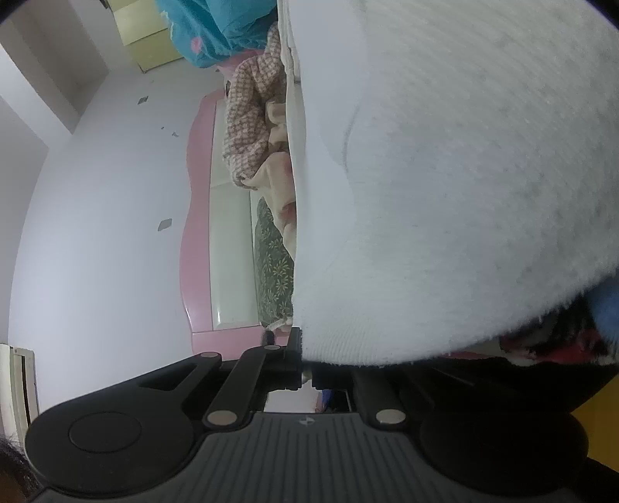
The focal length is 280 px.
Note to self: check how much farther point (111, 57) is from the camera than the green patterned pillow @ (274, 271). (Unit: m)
0.91 m

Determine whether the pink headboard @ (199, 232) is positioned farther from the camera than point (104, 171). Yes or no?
no

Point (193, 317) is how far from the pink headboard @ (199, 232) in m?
0.36 m

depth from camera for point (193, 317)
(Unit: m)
1.08 m

